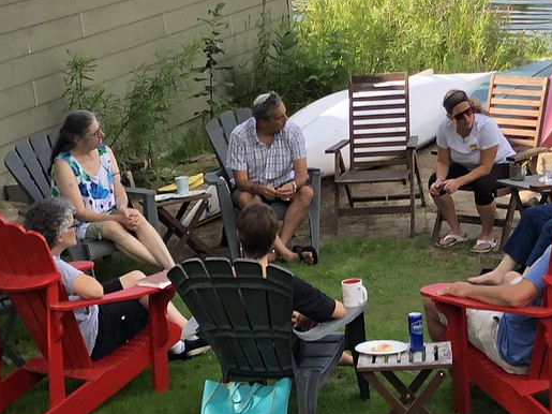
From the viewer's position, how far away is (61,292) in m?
4.92

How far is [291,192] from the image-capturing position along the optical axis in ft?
24.7

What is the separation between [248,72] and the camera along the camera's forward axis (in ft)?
35.9

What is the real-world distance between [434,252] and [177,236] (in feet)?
6.25

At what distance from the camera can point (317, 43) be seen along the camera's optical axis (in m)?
11.8

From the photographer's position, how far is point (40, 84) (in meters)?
8.38

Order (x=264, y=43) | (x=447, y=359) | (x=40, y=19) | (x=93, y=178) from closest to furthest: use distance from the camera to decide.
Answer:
1. (x=447, y=359)
2. (x=93, y=178)
3. (x=40, y=19)
4. (x=264, y=43)

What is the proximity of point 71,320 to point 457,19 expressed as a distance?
31.4 feet

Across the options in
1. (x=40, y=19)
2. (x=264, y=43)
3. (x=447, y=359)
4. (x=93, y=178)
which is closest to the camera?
(x=447, y=359)

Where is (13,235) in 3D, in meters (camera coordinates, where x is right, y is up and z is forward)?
(-1.13, -0.12, 4.80)

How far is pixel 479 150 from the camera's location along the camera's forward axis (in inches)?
303

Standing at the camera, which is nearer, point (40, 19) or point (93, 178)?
point (93, 178)

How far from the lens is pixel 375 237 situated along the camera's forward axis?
8.07 m

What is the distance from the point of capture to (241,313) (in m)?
4.53

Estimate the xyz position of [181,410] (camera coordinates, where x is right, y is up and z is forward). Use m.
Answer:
(-0.43, -0.94, 5.10)

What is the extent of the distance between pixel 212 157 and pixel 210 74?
91 centimetres

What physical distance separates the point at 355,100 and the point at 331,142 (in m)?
0.60

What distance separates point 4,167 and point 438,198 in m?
3.12

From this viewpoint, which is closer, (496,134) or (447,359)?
(447,359)

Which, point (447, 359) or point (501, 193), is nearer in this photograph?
point (447, 359)

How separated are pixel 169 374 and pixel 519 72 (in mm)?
6353

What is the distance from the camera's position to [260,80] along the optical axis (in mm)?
11033

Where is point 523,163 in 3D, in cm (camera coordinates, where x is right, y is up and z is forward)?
(187, 33, 830)
